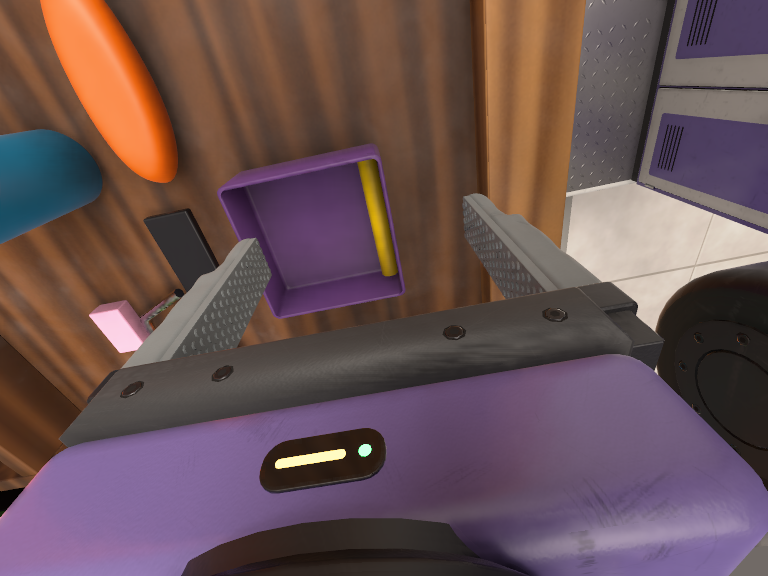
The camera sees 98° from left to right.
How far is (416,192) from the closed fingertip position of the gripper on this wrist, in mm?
134

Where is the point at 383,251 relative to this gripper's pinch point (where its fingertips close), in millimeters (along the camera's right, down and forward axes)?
(11, -6, 121)

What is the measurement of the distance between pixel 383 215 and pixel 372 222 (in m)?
0.01

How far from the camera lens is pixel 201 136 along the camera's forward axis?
263 millimetres

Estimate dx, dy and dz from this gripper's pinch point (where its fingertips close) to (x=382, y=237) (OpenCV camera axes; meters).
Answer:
(0.010, -0.017, 0.113)

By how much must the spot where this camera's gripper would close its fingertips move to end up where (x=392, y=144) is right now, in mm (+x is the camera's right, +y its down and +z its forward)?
(19, -90, 91)

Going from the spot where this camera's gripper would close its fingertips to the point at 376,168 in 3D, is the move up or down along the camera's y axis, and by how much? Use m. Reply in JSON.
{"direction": "up", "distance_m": 0.068}

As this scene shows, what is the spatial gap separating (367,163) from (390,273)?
0.10m

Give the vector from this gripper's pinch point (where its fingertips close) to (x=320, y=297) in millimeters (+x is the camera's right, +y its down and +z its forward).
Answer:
(-48, 37, 129)

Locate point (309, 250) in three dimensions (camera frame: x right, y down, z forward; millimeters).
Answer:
(-70, -35, 316)

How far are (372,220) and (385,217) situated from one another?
0.01 m

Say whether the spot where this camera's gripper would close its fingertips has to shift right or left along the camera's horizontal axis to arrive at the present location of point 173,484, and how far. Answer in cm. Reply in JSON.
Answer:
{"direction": "left", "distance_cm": 2.1}

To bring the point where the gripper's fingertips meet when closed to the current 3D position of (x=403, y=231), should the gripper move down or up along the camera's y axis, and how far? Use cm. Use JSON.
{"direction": "up", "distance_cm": 2.6}

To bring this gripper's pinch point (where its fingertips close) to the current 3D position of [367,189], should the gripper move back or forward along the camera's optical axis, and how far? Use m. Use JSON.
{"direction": "forward", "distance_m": 0.091}

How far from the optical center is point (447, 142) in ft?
0.91

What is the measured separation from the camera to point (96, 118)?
216 mm

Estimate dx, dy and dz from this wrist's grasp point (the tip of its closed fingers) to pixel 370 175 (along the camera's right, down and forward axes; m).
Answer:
(0.001, -0.062, 0.084)

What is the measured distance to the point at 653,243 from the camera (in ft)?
4.33

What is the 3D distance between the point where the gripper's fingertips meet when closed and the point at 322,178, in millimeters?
124

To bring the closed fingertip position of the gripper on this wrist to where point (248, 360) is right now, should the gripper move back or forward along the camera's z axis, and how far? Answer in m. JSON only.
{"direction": "back", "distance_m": 0.109}
